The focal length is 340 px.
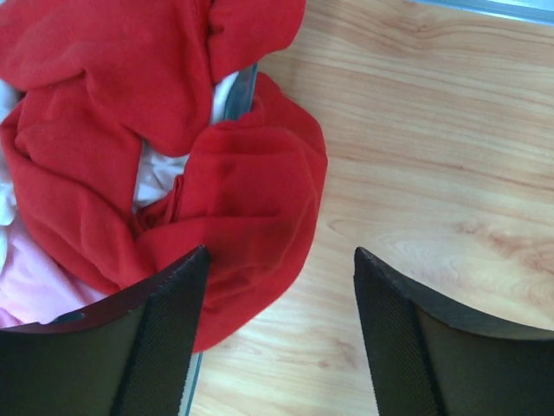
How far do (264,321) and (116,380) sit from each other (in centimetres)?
19.0

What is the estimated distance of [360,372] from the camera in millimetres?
246

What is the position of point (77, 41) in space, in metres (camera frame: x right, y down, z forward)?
(-0.091, -0.075, 0.147)

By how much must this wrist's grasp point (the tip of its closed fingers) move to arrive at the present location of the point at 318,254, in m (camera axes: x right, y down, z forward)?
(0.026, 0.010, 0.087)

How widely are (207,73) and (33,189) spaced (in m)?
0.092

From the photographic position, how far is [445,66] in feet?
0.684

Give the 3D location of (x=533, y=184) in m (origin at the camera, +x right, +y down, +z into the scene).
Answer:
(0.160, -0.017, 0.213)

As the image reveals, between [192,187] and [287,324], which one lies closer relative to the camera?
[192,187]

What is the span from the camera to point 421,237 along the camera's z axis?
22.6 cm

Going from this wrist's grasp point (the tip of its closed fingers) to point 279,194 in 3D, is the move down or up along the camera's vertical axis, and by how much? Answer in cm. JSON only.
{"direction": "up", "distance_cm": 2.7}

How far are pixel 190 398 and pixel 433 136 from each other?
0.869 feet

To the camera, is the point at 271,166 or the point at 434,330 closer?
the point at 434,330

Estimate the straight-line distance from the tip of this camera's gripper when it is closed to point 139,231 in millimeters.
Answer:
68

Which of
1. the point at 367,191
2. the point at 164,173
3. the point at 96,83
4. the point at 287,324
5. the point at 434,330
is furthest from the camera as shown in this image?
the point at 287,324

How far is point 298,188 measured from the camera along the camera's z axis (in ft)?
0.464

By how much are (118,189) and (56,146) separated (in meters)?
0.031

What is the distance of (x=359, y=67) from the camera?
21.5 cm

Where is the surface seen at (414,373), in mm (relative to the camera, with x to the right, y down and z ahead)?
(31, 39, 80)

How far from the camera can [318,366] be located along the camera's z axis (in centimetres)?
25.0

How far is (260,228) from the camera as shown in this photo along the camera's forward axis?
14.1 centimetres

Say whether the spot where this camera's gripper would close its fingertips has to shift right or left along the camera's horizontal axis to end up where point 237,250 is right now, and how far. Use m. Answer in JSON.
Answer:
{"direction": "left", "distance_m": 0.018}

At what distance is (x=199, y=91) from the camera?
5.75 inches

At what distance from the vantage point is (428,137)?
216 millimetres

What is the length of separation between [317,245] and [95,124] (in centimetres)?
15.2

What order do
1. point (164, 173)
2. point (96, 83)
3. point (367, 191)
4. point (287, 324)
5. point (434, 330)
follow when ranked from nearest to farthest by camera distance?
point (434, 330)
point (96, 83)
point (164, 173)
point (367, 191)
point (287, 324)
